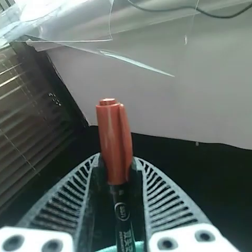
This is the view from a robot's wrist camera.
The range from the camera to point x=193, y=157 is 0.438 meters.
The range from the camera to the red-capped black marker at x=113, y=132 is 0.131 meters.
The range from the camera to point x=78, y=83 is 0.578 meters.
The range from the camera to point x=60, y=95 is 0.629 meters.
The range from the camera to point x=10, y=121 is 0.562 meters.
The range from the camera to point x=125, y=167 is 0.134 meters.
